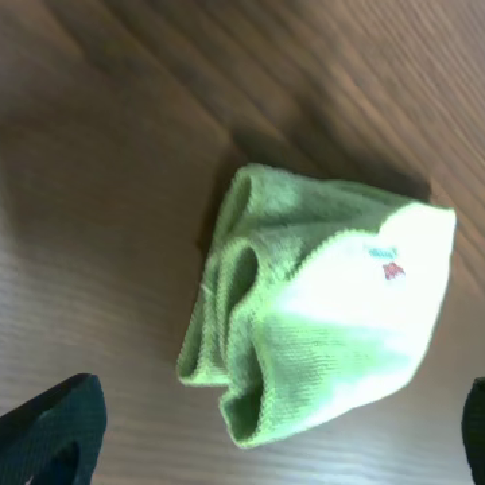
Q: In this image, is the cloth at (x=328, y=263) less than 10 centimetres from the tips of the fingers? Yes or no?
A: Yes
